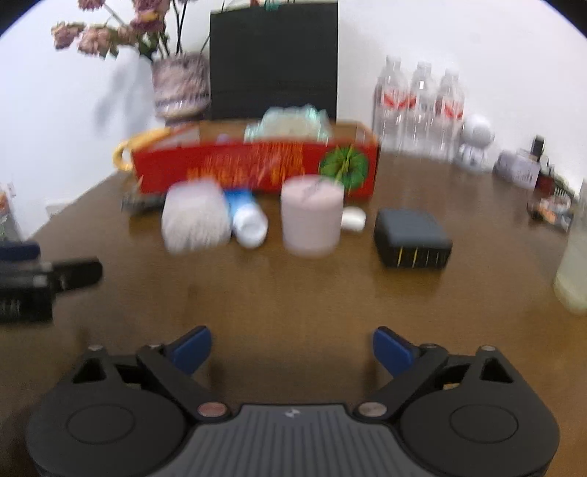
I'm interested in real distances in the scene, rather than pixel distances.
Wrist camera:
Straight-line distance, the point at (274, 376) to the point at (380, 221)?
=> roughly 160 mm
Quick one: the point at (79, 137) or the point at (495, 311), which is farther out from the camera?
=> the point at (79, 137)
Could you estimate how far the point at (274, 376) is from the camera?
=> roughly 147 mm
